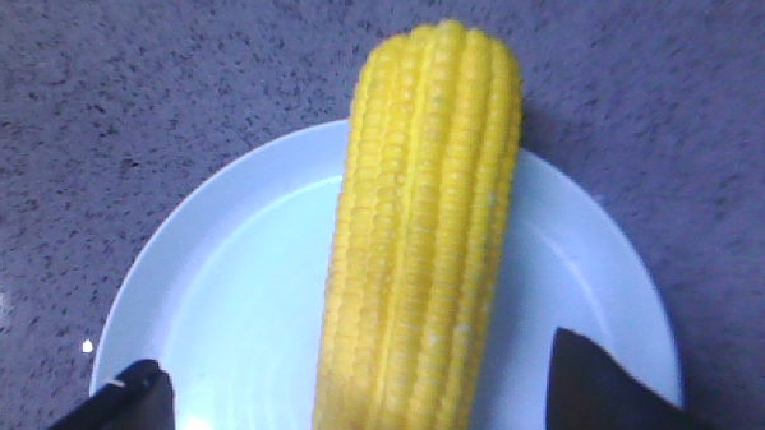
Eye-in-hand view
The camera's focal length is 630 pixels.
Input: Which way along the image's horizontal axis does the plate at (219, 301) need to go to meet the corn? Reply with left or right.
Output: right
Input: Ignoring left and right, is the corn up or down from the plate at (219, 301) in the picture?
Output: up
